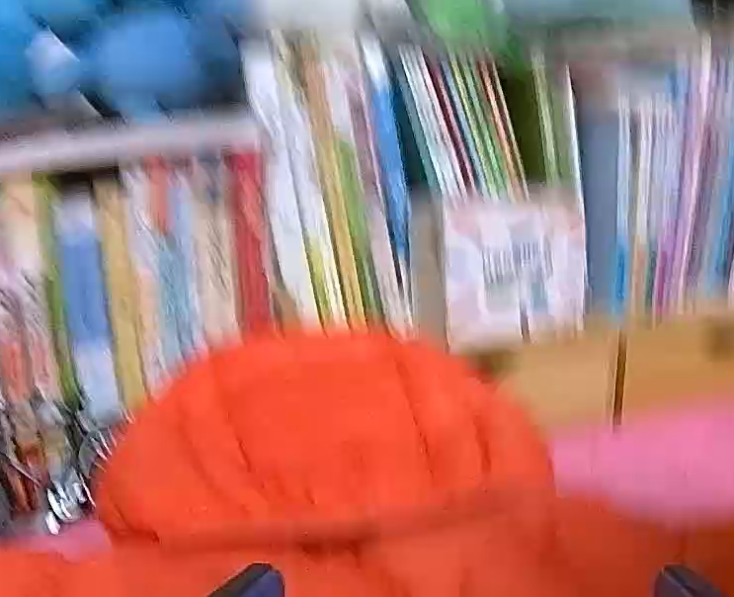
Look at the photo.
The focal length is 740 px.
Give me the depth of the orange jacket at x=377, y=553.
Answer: 317 mm
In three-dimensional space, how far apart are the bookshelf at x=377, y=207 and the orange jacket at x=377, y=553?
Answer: 269 mm
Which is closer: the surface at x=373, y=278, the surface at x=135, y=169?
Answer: the surface at x=135, y=169
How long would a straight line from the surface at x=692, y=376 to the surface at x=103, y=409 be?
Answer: 430 mm
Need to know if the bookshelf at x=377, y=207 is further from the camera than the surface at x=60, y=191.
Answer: yep
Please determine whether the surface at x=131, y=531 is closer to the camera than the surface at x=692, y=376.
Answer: yep
